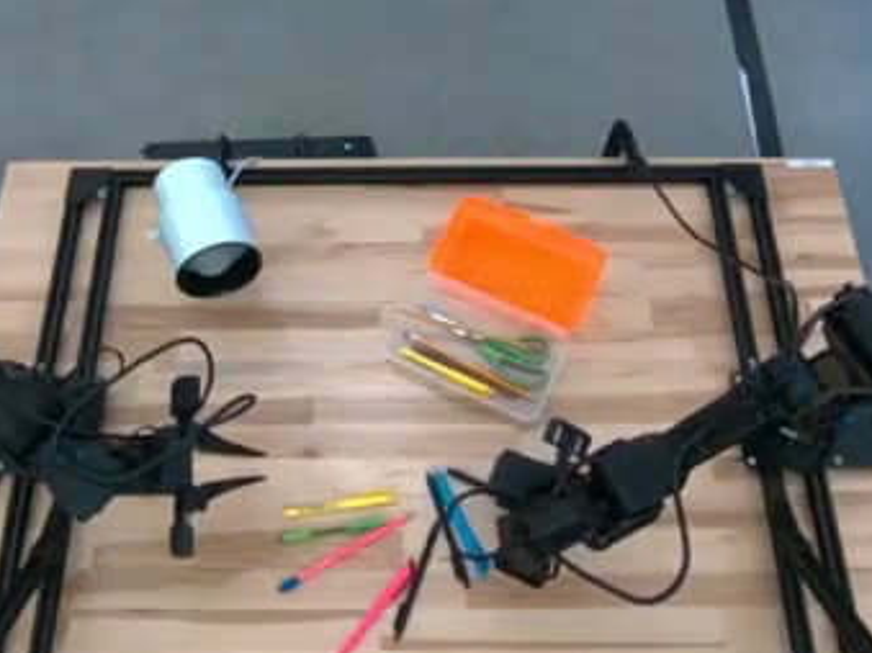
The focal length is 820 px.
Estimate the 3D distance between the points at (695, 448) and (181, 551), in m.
0.501
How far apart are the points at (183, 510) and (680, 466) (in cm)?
48.4
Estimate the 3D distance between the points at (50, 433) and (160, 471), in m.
0.122
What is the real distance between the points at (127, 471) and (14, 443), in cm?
10.8
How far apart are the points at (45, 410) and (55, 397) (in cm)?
1.7
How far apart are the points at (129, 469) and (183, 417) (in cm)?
7.9
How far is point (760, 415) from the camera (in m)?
0.677
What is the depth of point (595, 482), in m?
0.785
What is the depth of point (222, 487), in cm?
85.7
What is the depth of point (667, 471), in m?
0.740
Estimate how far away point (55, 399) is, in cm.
80.9
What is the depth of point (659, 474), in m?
0.746
